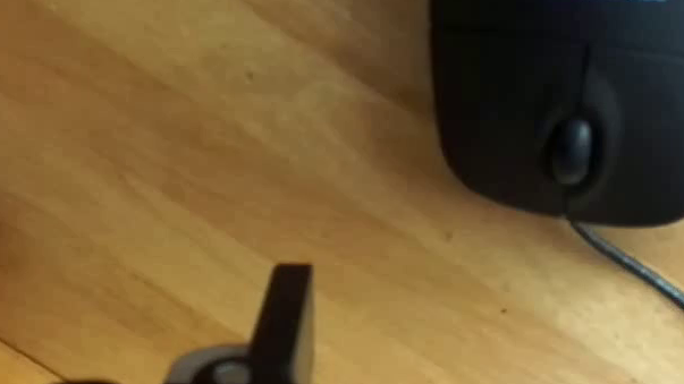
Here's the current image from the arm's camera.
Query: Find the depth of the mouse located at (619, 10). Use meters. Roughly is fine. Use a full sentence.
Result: From where the picture was taken, the mouse located at (619, 10) is about 0.13 meters away.
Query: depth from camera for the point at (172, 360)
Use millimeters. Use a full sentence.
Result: The point at (172, 360) sits 263 millimeters from the camera.
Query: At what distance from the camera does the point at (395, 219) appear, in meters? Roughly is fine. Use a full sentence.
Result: The z-distance from the camera to the point at (395, 219) is 0.21 meters.
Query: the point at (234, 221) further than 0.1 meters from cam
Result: yes
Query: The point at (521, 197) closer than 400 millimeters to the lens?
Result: yes
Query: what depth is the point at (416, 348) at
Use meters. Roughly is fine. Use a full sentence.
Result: In camera coordinates, the point at (416, 348) has a depth of 0.23 meters.
